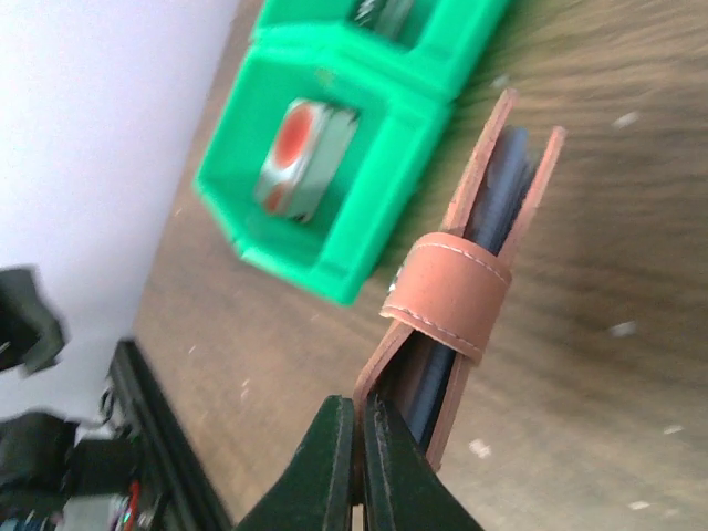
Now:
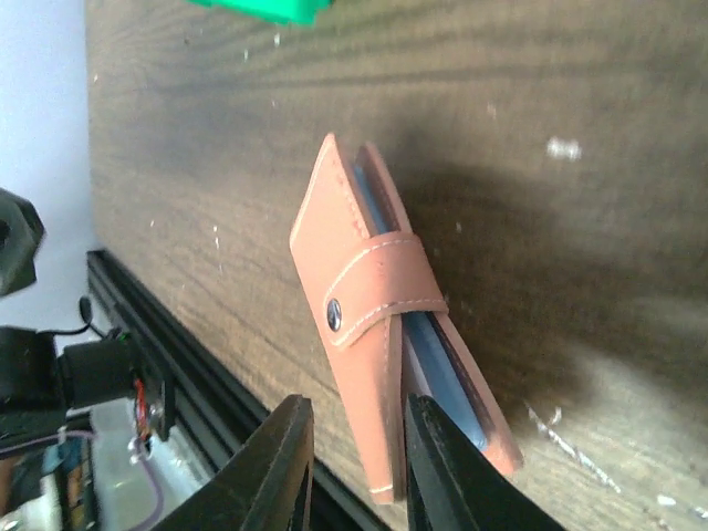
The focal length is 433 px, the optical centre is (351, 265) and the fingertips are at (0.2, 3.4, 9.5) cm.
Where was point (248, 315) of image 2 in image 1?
[255, 463]
